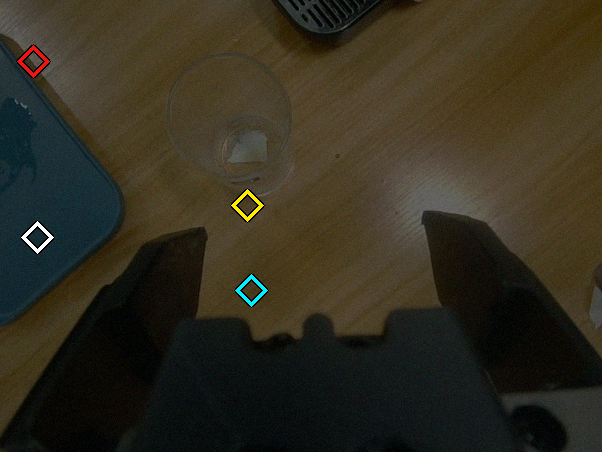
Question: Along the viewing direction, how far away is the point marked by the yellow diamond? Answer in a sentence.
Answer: I'd say 260 millimeters.

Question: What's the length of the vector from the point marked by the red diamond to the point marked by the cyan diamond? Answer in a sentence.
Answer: They're about 266 millimeters apart.

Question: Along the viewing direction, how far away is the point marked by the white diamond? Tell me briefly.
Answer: Maybe 262 millimeters.

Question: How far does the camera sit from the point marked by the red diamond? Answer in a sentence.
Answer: The depth is 271 millimeters.

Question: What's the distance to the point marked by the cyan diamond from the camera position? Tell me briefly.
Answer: Close to 256 millimeters.

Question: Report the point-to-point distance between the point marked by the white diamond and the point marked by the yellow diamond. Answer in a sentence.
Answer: That's roughly 176 millimeters.

